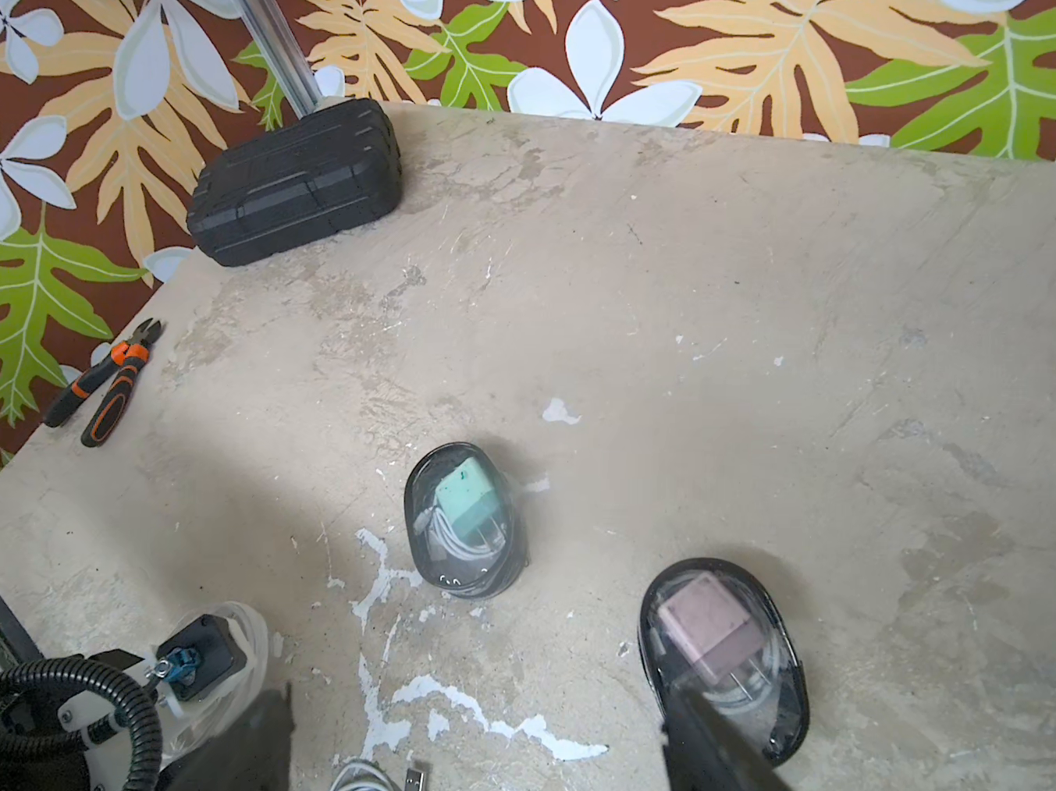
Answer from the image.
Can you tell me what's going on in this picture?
A worn beige surface holds two clear-topped cases with chargers inside, a pair of pliers, a black case and some robot parts, against a leafy floral patterned background.
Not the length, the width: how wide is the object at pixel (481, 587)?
3.2 in
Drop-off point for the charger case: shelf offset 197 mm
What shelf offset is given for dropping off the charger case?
The shelf offset given is 197 mm.
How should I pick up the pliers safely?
By the handles, avoiding the jaws.
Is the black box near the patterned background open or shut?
The black box is shut.
